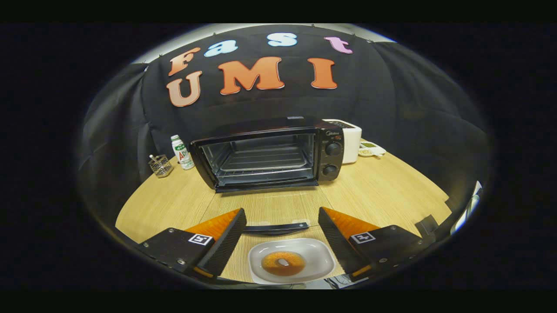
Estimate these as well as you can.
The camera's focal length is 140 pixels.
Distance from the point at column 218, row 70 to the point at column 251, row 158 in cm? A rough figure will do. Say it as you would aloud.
seventy-one centimetres
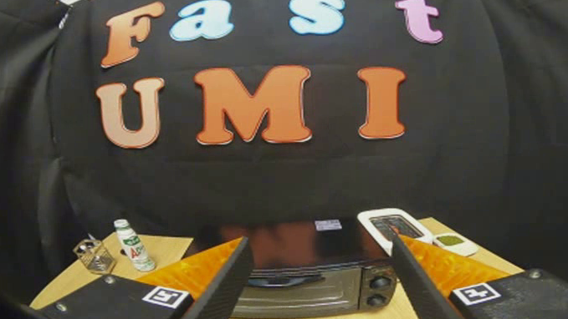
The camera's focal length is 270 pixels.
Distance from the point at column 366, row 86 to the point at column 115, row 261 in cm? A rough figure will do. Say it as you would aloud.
one hundred five centimetres
